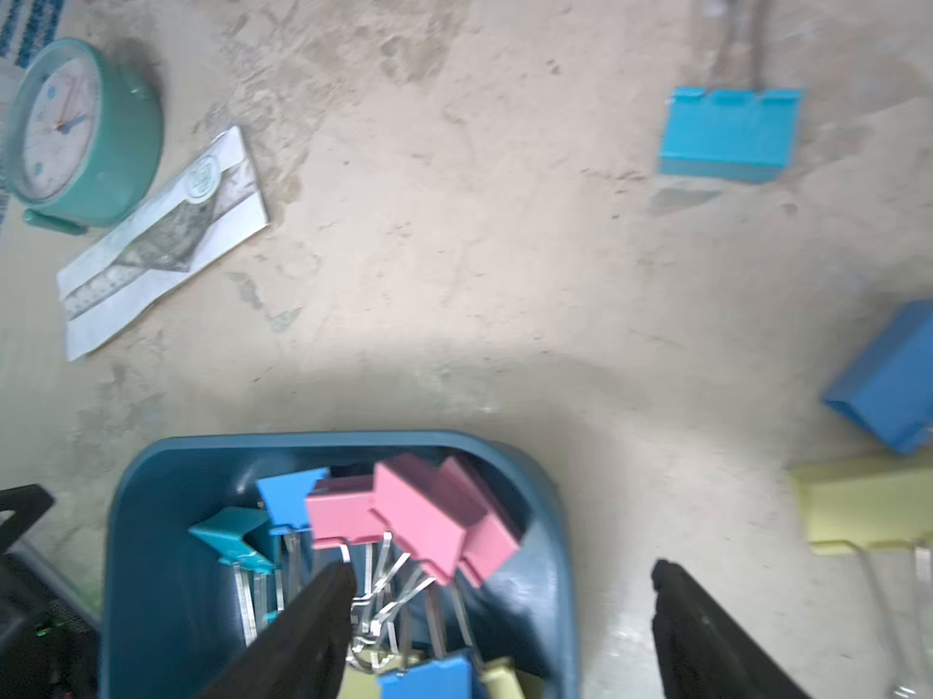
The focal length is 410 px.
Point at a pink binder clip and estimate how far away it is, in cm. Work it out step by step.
Position in the image: (431, 514)
Edges: (375, 485), (464, 542)
Size in the image = √((464 - 375)² + (542 - 485)²) = 106 px
Actual size ≈ 5.0 cm
Distance = focal length · actual size / size in the image = 410 · 5.0 / 106 = 19.3 cm
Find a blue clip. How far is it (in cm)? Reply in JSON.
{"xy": [905, 383], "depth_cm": 15.4}
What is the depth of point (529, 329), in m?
0.219
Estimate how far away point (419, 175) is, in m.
0.248
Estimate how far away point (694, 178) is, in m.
0.199
